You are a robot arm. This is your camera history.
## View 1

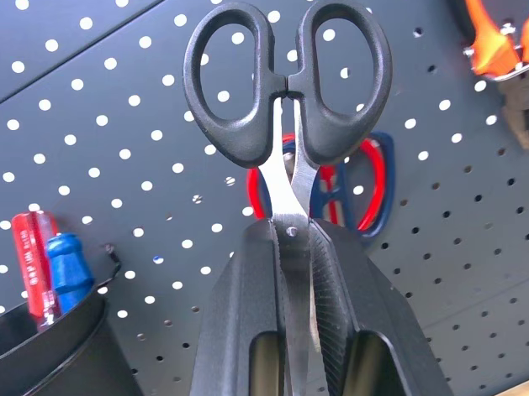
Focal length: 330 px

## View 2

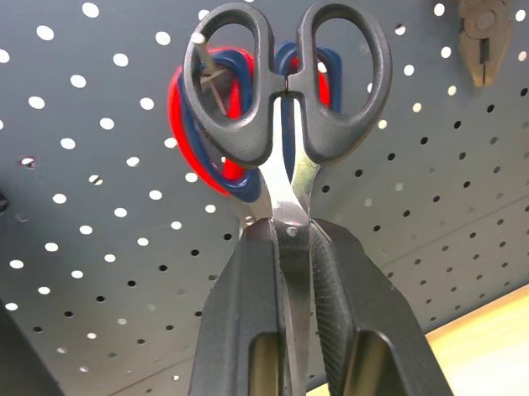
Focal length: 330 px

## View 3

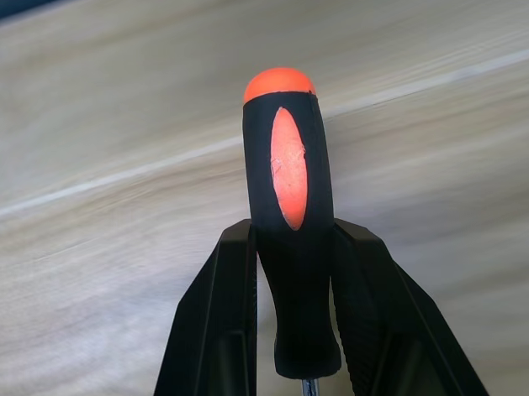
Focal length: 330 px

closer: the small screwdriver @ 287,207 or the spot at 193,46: the small screwdriver @ 287,207
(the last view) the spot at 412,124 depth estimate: 148 millimetres
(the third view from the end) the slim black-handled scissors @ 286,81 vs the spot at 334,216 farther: the spot at 334,216
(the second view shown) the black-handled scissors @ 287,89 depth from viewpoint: 96 millimetres
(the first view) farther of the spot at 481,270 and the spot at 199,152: the spot at 481,270
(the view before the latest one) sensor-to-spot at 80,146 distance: 176 millimetres
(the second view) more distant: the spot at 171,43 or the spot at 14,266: the spot at 14,266
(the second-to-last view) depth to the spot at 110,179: 186 millimetres
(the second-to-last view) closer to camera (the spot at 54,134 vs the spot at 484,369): the spot at 54,134
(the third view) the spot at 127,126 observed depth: 173 millimetres
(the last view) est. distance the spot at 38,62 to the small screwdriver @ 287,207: 196 millimetres
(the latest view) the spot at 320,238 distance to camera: 89 millimetres
